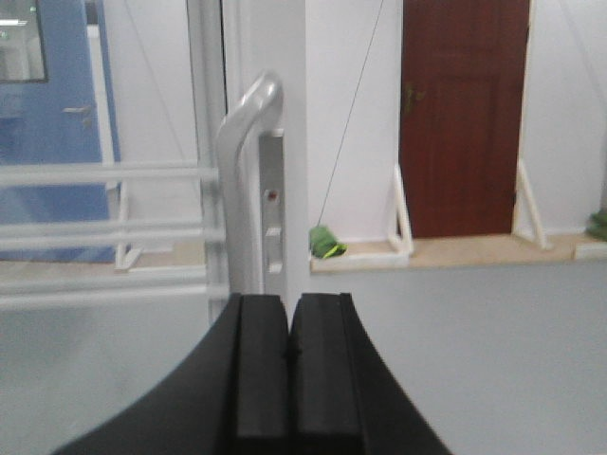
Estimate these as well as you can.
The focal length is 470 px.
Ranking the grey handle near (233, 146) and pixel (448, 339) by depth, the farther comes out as pixel (448, 339).
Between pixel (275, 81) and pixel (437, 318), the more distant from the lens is pixel (437, 318).
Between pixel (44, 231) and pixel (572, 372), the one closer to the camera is pixel (44, 231).
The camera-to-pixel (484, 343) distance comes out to 203 cm.
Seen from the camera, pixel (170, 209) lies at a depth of 51 cm.
